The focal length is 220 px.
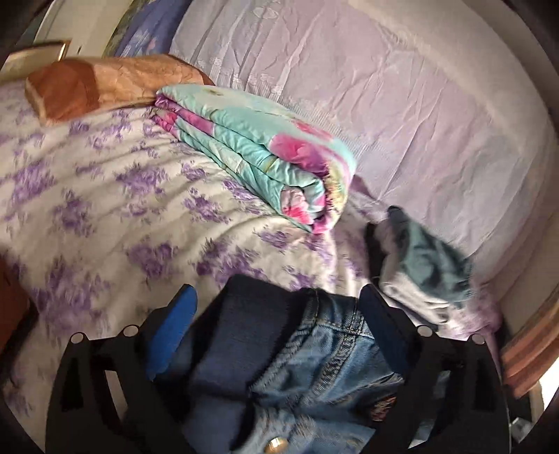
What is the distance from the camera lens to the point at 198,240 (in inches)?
8.52

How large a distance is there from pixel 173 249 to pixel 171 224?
3.3 cm

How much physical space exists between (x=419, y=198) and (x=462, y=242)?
0.26 m

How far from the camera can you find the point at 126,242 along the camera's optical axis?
162 mm

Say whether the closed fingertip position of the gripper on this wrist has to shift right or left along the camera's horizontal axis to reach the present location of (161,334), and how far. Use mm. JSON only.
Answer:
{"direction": "left", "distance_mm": 47}

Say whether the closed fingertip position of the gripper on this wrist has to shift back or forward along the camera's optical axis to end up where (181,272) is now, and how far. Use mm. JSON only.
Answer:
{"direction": "forward", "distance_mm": 48}

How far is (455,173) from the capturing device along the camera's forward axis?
534 millimetres

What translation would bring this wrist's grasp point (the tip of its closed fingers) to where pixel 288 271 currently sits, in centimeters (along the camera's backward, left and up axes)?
(-12.0, -1.3, -1.5)

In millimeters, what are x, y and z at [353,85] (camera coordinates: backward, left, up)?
(-547, -241, 460)

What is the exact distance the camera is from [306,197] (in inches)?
13.12

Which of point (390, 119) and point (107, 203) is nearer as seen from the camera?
point (107, 203)

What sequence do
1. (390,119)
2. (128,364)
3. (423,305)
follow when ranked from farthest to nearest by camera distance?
(390,119) > (423,305) > (128,364)

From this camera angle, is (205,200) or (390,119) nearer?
(205,200)

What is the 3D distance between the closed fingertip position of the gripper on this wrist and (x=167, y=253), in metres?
0.12

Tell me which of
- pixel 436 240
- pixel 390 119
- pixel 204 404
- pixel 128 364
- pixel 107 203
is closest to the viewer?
pixel 128 364

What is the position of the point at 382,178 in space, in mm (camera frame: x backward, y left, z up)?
(-667, -362, 174)

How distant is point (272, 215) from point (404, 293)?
27.9 cm

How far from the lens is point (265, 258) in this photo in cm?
24.8

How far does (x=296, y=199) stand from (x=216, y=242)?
0.14 metres

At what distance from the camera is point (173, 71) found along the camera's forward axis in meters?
0.43

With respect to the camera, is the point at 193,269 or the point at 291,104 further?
the point at 291,104

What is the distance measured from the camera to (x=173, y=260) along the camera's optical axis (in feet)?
0.60

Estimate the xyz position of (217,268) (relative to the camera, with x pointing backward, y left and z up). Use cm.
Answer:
(-20.4, 5.9, -3.8)

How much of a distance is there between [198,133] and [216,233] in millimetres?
219

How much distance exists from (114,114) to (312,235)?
1.383 feet

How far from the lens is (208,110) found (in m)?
0.33

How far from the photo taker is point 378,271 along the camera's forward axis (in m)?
0.38
